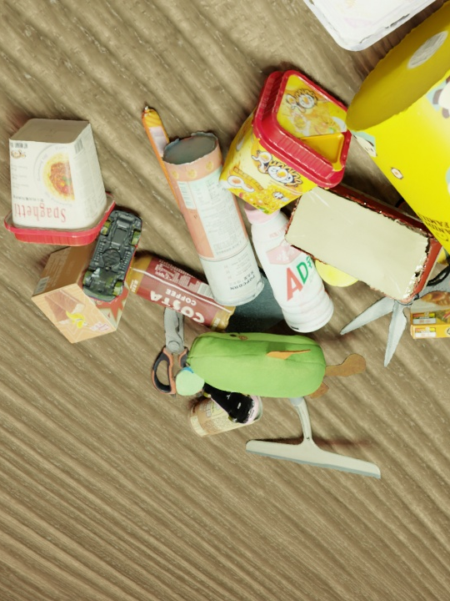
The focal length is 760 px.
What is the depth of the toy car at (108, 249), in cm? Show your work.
Edge pixels: (126, 210), (98, 300)
Actual size ≈ 12.1 cm
Size in the image = √((126 - 98)² + (300 - 210)²) = 94 px
Distance from the camera = focal length × actual size / size in the image = 760 × 12.1 / 94 = 97.8 cm
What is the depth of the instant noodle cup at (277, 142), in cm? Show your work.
Edge pixels: (325, 90), (259, 209)
Actual size ≈ 15.0 cm
Size in the image = √((325 - 259)² + (209 - 90)²) = 136 px
Distance from the camera = focal length × actual size / size in the image = 760 × 15.0 / 136 = 83.8 cm
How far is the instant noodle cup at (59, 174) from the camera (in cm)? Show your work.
Edge pixels: (59, 119), (59, 245)
Actual size ≈ 14.9 cm
Size in the image = 245 - 119 = 126 px
Distance from the camera = focal length × actual size / size in the image = 760 × 14.9 / 126 = 89.9 cm
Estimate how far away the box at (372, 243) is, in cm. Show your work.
Edge pixels: (297, 202), (431, 271)
Actual size ≈ 17.2 cm
Size in the image = √((431 - 297)² + (271 - 202)²) = 151 px
Distance from the camera = focal length × actual size / size in the image = 760 × 17.2 / 151 = 86.6 cm
